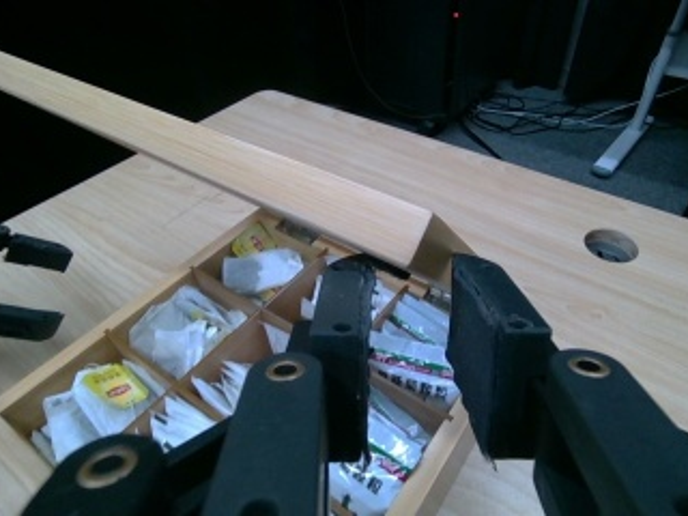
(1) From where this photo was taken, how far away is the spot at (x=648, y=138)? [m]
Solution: 1.819 metres
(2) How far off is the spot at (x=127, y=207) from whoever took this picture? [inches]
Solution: 20.9 inches
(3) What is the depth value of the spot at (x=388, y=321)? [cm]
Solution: 30.0 centimetres
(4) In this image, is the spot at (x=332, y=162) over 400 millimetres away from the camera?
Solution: yes
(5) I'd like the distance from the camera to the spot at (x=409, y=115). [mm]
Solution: 1930 millimetres
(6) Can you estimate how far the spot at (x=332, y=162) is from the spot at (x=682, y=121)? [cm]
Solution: 202.0 centimetres
